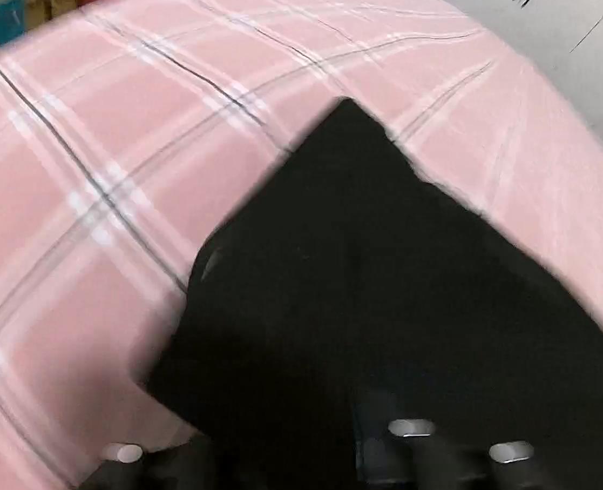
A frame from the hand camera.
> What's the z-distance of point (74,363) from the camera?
9.5 cm
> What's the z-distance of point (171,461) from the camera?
6.8 cm
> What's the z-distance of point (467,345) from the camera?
15.0 cm
